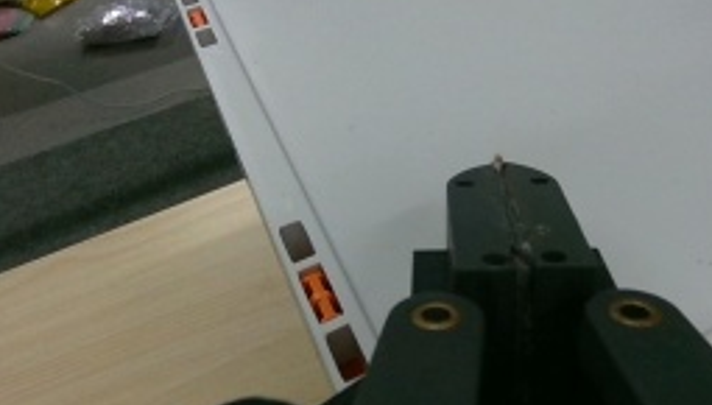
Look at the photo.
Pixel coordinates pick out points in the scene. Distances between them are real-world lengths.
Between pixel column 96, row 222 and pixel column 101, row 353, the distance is 112 cm.
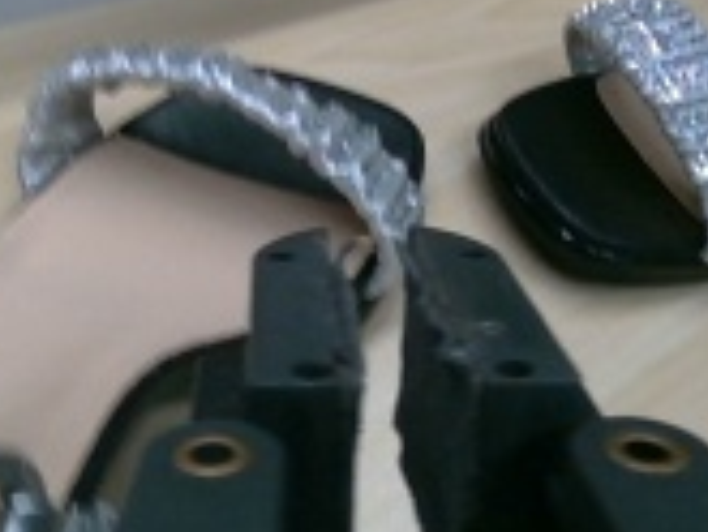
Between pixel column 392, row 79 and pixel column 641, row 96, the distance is 8 cm.
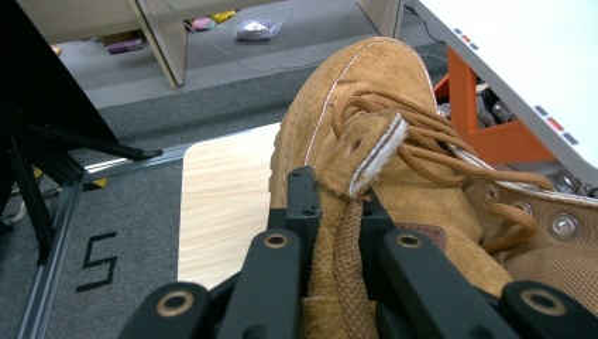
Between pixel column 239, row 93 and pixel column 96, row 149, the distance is 69 cm.
